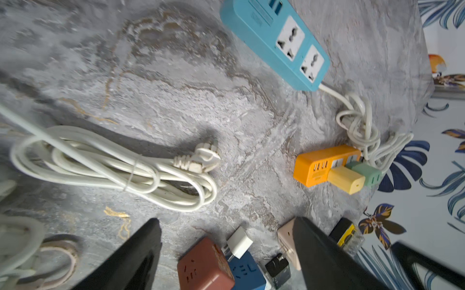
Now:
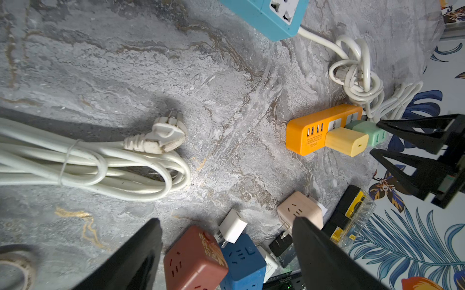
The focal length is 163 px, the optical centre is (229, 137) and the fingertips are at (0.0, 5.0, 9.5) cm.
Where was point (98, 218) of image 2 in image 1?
[134, 220]
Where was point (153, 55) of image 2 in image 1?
[205, 93]
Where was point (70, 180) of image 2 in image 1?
[133, 188]
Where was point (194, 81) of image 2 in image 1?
[231, 115]
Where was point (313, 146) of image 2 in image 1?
[317, 180]
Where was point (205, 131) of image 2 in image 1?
[231, 155]
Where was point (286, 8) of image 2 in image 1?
[312, 71]
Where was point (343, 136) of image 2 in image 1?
[343, 174]
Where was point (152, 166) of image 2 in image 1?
[193, 183]
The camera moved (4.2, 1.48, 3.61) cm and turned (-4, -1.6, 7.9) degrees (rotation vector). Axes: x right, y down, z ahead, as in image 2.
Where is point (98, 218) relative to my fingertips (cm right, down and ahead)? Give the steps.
Same point in image 1: (134, 220)
Lens distortion: small
Corrected for the turn = (134, 220) rotated by (4, 1.6, -7.9) degrees = (154, 216)
Disparity in x = 154 - 98 = 56 px
Pixels from centre = 154 - 229 = -75 px
Depth = (focal length * move right - pixels from centre * move ahead) / disparity = (163 * 4.2 - (-75) * 3.61) / 56 = (684.6 - (-270.75)) / 56 = 955.35 / 56 = 17.1 cm
Right of the camera: about -13.8 cm
Down from the camera: about 8.0 cm
Offset = (right, down, depth) - fingertips = (-13.8, 8.0, 17.1) - (0.0, 5.0, 9.5) = (-13.8, 3.0, 7.6) cm
Between the fingers? no
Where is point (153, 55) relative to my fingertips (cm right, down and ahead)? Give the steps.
Same point in image 1: (205, 93)
Lens distortion: small
Corrected for the turn = (205, 93) rotated by (4, 1.6, -7.9) degrees = (202, 84)
Disparity in x = 202 - 153 = 49 px
Pixels from centre = 202 - 229 = -27 px
Depth = (focal length * move right - pixels from centre * move ahead) / disparity = (163 * 4.2 - (-27) * 3.61) / 49 = (684.6 - (-97.47)) / 49 = 782.07 / 49 = 16.0 cm
Right of the camera: about -7.4 cm
Down from the camera: about -7.6 cm
Offset = (right, down, depth) - fingertips = (-7.4, -7.6, 16.0) - (0.0, 5.0, 9.5) = (-7.4, -12.6, 6.5) cm
Between the fingers? no
